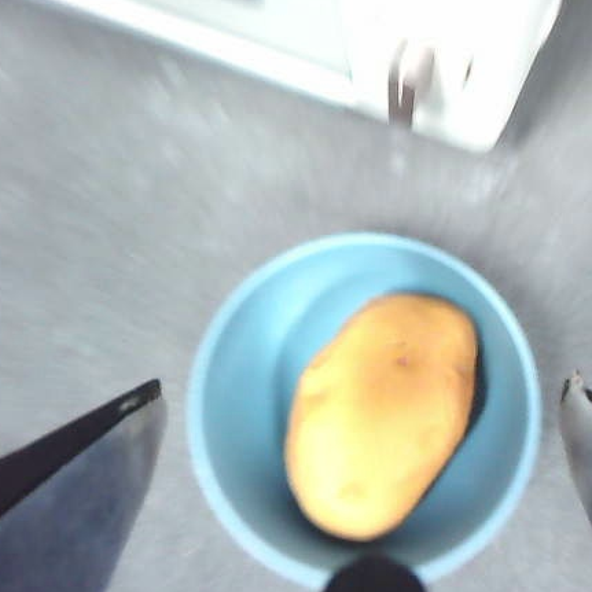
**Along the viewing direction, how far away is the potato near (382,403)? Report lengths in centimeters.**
21.6 centimeters.

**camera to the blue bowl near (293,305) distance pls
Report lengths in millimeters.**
253 millimeters.

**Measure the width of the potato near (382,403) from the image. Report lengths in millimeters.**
61 millimeters.

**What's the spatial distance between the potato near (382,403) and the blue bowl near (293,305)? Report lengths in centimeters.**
6.1 centimeters.

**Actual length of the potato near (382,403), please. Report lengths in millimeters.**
94 millimeters.

